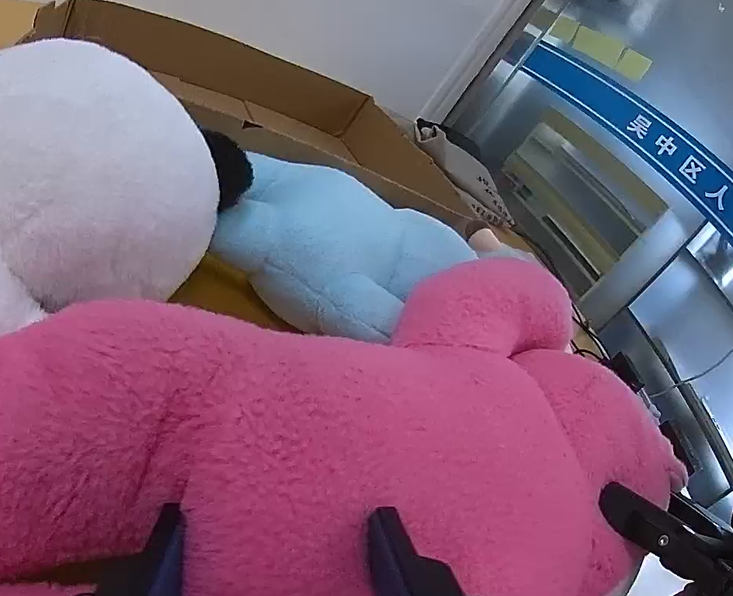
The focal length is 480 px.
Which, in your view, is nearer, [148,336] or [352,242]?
[148,336]

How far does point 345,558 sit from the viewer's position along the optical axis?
4.17 inches

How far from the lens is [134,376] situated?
0.102m

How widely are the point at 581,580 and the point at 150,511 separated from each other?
16.3 cm

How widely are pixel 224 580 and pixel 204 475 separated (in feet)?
0.086

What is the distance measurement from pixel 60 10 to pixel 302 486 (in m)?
0.560

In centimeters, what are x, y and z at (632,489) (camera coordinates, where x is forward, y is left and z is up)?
(19.4, -13.4, -8.4)

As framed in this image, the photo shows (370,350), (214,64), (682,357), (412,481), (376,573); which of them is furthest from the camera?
(682,357)

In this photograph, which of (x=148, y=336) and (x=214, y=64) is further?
(x=214, y=64)

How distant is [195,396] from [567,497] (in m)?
0.145

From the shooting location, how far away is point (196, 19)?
33.45 inches

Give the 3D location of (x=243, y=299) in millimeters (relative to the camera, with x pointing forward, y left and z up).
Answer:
(279, 73, 0)

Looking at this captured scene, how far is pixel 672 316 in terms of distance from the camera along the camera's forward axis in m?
0.752

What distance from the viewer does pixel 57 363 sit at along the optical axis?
95 mm

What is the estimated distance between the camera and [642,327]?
80.0 centimetres

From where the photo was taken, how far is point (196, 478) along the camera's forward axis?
4.05 inches

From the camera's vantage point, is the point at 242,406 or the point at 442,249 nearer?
the point at 242,406

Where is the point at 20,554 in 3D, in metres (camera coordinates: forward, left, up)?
(0.076, 0.078, -0.056)

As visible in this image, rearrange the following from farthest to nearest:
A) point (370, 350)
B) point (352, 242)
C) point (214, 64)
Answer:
1. point (214, 64)
2. point (352, 242)
3. point (370, 350)

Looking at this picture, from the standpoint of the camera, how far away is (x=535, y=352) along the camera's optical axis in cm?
22.9

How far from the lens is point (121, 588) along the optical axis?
66 mm

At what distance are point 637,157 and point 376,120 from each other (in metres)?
0.584

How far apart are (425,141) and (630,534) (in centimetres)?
80.6
